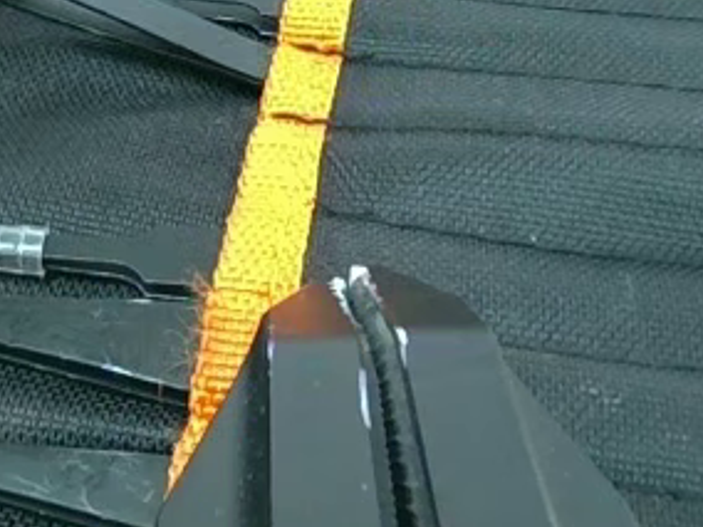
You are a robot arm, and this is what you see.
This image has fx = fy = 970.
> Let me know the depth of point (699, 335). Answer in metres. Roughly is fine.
0.12 metres
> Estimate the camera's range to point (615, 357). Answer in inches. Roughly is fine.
5 inches
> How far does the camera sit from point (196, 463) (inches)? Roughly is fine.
3 inches
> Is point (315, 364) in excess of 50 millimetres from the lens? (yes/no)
yes
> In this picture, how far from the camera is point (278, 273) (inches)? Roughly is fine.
5 inches
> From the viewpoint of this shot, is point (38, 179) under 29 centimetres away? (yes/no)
yes
